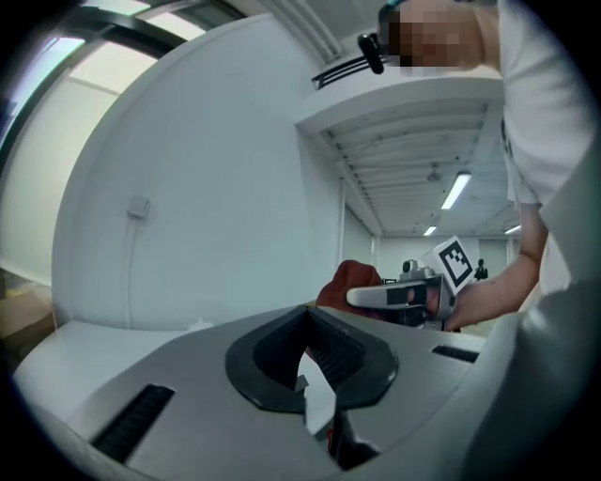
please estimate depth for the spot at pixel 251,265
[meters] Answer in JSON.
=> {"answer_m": 0.828}
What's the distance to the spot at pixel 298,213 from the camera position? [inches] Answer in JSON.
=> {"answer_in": 47.3}
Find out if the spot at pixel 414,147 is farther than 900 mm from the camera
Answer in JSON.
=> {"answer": true}
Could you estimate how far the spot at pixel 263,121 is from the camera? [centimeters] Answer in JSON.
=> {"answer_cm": 85.1}
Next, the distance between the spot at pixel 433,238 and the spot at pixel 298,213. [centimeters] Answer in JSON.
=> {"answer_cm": 573.7}
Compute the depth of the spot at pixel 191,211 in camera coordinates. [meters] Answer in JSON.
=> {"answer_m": 0.552}
